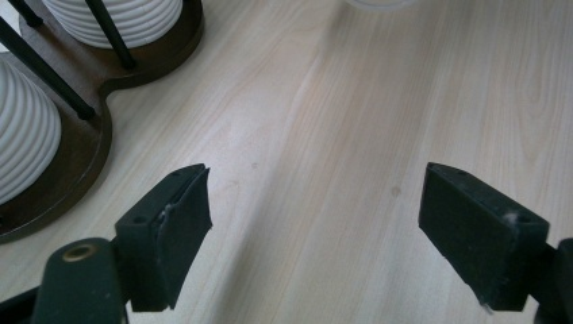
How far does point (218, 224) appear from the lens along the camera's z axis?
154mm

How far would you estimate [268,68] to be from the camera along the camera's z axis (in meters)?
0.196

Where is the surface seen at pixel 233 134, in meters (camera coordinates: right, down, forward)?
(-0.031, -0.016, 0.175)

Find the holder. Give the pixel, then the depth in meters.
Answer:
(145, 61), 0.175 meters

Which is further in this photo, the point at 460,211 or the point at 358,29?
the point at 358,29

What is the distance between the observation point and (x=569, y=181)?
0.625ft

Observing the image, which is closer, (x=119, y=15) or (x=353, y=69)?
(x=119, y=15)

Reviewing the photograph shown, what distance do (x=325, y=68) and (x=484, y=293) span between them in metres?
0.164

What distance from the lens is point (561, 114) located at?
0.694 ft

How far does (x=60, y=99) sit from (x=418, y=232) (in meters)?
0.212

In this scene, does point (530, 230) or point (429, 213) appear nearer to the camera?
point (530, 230)

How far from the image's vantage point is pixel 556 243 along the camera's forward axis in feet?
0.567

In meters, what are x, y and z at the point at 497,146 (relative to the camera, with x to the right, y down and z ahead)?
(0.142, -0.010, 0.194)

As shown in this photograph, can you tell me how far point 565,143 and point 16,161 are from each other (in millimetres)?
322

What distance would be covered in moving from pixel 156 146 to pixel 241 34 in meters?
0.099

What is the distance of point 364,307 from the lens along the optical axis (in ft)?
0.482

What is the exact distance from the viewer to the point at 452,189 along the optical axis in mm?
80

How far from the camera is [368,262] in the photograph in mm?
156
